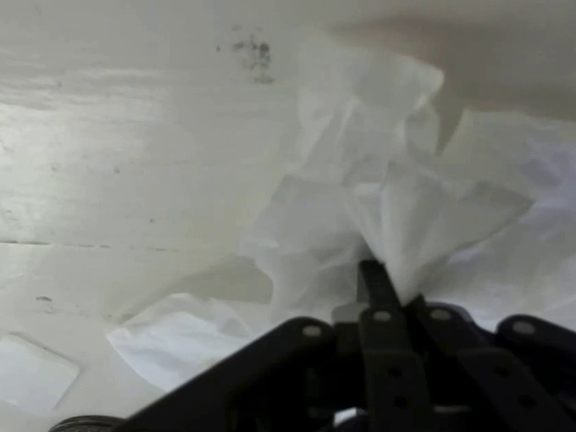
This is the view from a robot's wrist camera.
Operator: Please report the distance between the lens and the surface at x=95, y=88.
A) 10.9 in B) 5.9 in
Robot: B
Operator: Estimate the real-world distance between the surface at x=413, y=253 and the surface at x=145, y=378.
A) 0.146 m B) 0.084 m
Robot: A
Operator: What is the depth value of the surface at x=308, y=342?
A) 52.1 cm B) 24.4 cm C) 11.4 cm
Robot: C
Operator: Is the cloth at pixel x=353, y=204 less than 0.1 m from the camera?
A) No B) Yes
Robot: A
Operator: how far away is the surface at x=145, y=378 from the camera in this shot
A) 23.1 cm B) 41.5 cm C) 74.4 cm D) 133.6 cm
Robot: A
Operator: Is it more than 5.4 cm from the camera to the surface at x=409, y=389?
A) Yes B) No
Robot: A
